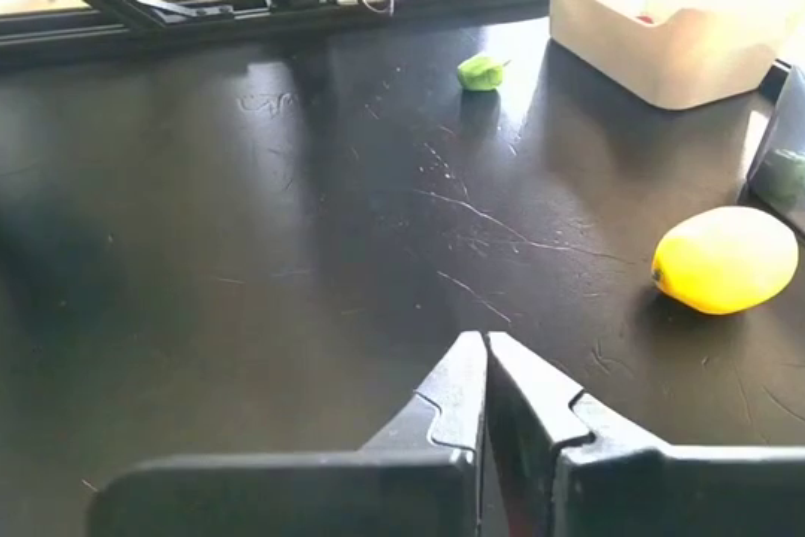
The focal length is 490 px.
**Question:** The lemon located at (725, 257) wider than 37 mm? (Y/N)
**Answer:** Y

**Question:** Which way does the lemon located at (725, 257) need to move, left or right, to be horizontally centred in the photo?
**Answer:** Left

